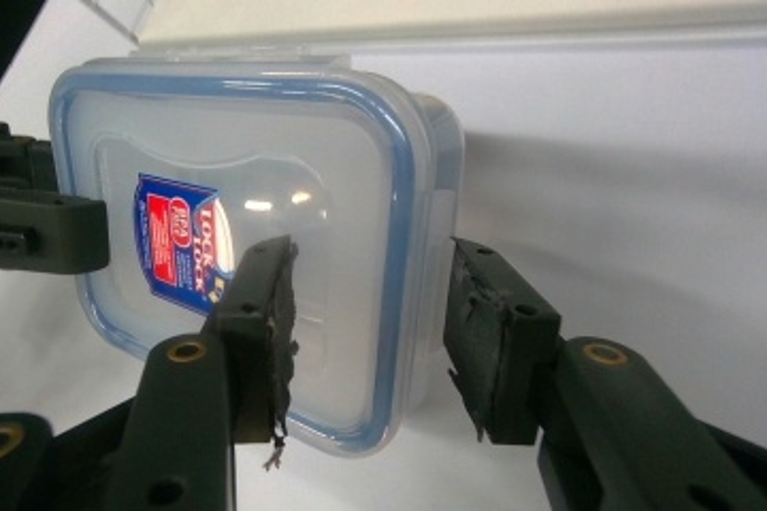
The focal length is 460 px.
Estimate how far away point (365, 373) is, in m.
0.09
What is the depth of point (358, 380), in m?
0.09
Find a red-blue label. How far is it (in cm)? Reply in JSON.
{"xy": [180, 256], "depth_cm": 11.3}
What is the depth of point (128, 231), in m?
0.13
